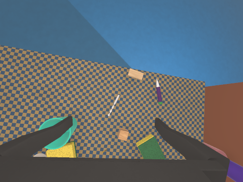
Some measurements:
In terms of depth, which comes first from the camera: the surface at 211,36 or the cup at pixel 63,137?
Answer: Depth-wise, of the surface at 211,36 and the cup at pixel 63,137, the nearer is the cup at pixel 63,137.
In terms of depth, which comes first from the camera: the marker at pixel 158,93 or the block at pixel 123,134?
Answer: Depth-wise, of the marker at pixel 158,93 and the block at pixel 123,134, the nearer is the block.
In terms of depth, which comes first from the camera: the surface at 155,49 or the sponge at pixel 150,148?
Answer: Depth-wise, of the surface at 155,49 and the sponge at pixel 150,148, the nearer is the sponge at pixel 150,148.
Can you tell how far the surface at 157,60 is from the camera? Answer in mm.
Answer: The distance from the camera to the surface at 157,60 is 1135 mm.
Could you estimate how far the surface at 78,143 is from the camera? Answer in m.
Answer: The camera is separated from the surface at 78,143 by 0.297 m.
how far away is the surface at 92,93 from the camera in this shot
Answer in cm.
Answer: The camera is separated from the surface at 92,93 by 31.7 cm.
